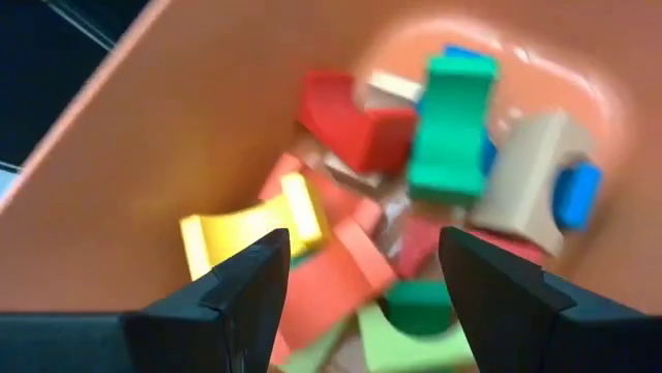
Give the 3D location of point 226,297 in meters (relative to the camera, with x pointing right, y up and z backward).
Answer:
(-0.020, -0.020, -0.063)

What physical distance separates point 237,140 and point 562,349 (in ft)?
0.498

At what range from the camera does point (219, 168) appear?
16.8cm

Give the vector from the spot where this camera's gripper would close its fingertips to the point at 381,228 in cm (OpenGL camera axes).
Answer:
(1.4, 0.0, -5.8)

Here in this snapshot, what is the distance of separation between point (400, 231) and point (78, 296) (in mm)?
137

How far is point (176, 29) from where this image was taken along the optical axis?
0.394 ft

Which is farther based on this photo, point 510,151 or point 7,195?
point 510,151

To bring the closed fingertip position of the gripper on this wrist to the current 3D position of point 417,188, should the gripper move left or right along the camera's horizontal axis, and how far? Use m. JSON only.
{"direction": "right", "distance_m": 0.025}

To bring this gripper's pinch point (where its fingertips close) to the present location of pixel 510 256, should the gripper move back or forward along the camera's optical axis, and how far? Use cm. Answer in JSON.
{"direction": "back", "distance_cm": 2.8}

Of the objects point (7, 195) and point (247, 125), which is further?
point (247, 125)

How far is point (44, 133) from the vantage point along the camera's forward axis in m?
1.047

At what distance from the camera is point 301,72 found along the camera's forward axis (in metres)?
0.182

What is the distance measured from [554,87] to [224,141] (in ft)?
0.602

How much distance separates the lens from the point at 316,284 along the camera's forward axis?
0.144 m

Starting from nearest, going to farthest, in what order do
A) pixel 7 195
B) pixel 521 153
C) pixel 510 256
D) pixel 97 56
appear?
pixel 510 256 → pixel 7 195 → pixel 521 153 → pixel 97 56

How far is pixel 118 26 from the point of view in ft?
3.314

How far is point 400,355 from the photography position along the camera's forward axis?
0.453 feet

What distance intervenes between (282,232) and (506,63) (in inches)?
6.84

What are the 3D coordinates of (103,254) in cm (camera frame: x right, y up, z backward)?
(-9.0, -2.5, -13.0)

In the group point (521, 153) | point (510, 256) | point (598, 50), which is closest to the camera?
point (510, 256)

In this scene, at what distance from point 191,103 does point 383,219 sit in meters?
0.102

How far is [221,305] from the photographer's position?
0.198ft

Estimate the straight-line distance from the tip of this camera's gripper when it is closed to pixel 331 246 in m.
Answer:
0.038

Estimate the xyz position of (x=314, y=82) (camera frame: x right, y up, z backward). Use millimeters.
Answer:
(-10, 58, -181)

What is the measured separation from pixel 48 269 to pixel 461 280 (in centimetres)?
13.5

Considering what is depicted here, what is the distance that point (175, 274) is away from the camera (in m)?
0.164

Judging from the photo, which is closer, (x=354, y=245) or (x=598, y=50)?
(x=354, y=245)
